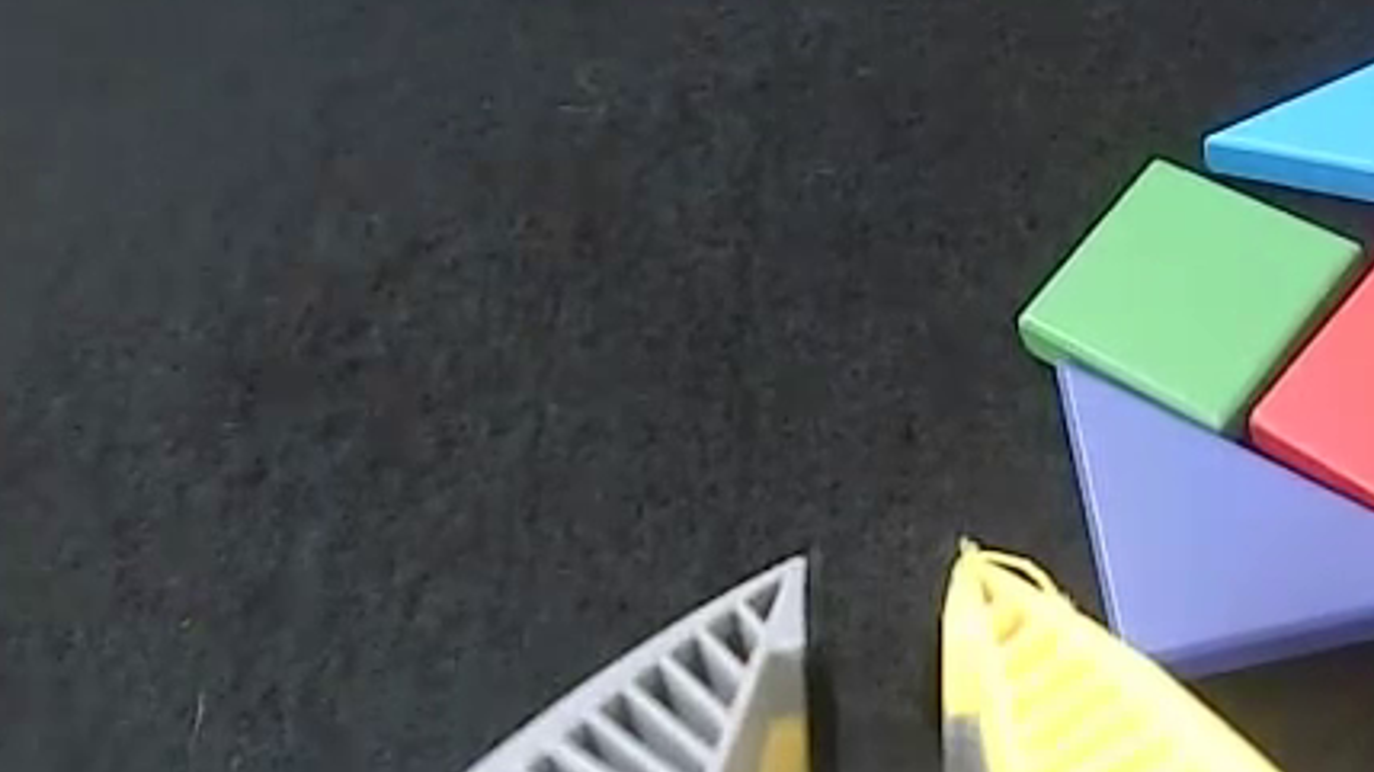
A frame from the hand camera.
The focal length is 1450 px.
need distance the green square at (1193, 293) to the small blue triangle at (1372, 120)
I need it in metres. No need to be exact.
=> 0.04
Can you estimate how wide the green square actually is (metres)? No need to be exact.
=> 0.03
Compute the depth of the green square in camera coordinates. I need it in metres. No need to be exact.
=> 0.20
